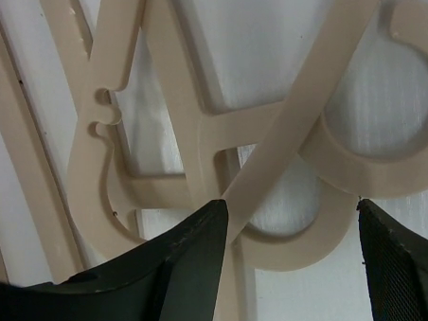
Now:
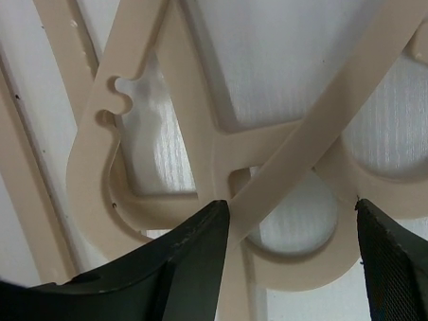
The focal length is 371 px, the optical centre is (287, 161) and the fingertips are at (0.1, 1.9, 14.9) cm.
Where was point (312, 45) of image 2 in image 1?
[290, 24]
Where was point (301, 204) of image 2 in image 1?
[286, 185]
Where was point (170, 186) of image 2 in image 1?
[161, 164]
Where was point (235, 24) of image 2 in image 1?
[217, 4]
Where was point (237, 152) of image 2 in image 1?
[221, 134]
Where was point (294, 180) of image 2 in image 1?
[282, 167]
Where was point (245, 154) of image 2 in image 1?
[229, 135]
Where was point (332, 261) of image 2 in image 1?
[320, 239]
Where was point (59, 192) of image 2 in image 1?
[61, 174]
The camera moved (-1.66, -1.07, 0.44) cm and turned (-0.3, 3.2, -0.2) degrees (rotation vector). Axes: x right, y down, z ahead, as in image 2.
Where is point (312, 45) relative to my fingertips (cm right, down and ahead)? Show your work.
In image 1: (290, 24)
Lens distortion: small
Corrected for the turn = (290, 24) rotated by (0.3, -3.2, 0.2) degrees = (270, 22)
Shift in x = 270 - 312 = -42 px
Pixels from centre = 270 - 287 = -17 px
Depth = (focal length * move right - pixels from centre * move ahead) / shift = (371 * (-1.66) - (-17) * 0.44) / (-42) = (-615.86 - (-7.48)) / (-42) = -608.38 / (-42) = 14.5 cm
Right of the camera = (x - centre x) * depth / focal length = (312 - 287) * 14.5 / 371 = 1.0 cm
Down from the camera = (y - centre y) * depth / focal length = (45 - 161) * 14.5 / 371 = -4.5 cm
From the fingertips = (right, down, depth) - fingertips = (1.0, -4.5, 14.5) - (0.1, 1.9, 14.9) = (0.9, -6.4, -0.4) cm
Between the fingers? no
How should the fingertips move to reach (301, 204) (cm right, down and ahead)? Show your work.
In image 1: (286, 185)
Lens distortion: small
Corrected for the turn = (286, 185) rotated by (0.3, -3.2, 0.2) degrees = (265, 183)
Shift in x = 265 - 301 = -36 px
Pixels from centre = 265 - 287 = -22 px
Depth = (focal length * move right - pixels from centre * move ahead) / shift = (371 * (-1.66) - (-22) * 0.44) / (-36) = (-615.86 - (-9.68)) / (-36) = -606.18 / (-36) = 16.8 cm
Right of the camera = (x - centre x) * depth / focal length = (301 - 287) * 16.8 / 371 = 0.6 cm
Down from the camera = (y - centre y) * depth / focal length = (204 - 161) * 16.8 / 371 = 1.9 cm
From the fingertips = (right, down, depth) - fingertips = (0.6, 1.9, 16.8) - (0.1, 1.9, 14.9) = (0.5, 0.0, 1.9) cm
Between the fingers? maybe
